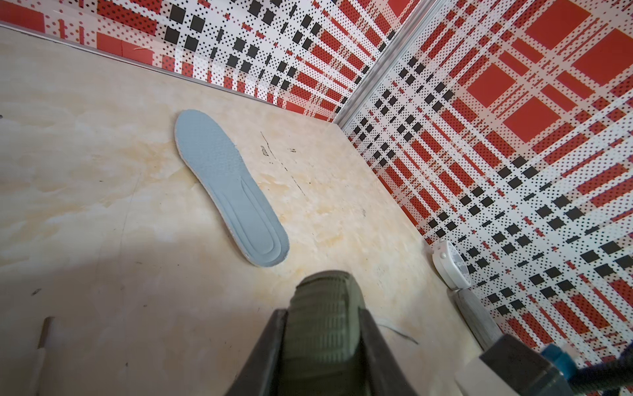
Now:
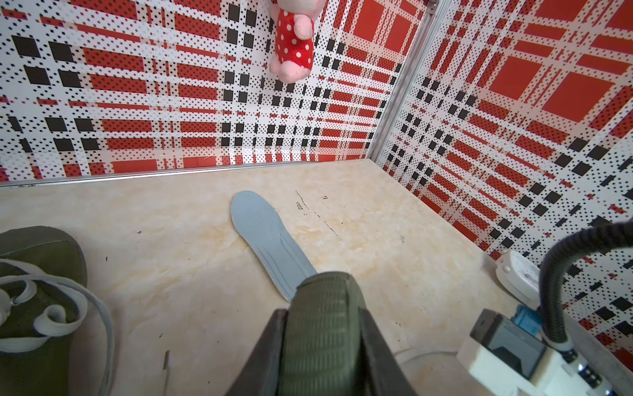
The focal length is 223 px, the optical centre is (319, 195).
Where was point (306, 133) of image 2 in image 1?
[280, 69]
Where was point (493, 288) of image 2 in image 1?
[428, 270]
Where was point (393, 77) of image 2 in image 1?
[383, 43]
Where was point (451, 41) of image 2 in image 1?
[447, 28]
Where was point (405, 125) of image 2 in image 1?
[380, 100]
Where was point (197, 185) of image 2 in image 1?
[121, 79]
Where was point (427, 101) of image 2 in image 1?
[408, 82]
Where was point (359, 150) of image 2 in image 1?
[329, 112]
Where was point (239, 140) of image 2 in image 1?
[193, 42]
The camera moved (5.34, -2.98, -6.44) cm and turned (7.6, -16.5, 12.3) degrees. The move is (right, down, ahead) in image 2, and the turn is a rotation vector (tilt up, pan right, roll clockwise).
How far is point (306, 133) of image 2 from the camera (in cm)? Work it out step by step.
Match in image 1: (280, 69)
Lens distortion: small, but non-square pixels can throw off triangulation
Depth ≈ 62.6 cm
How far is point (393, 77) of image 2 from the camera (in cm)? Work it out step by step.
Match in image 1: (383, 43)
Lens distortion: small, but non-square pixels can throw off triangulation
Depth ≈ 67.3 cm
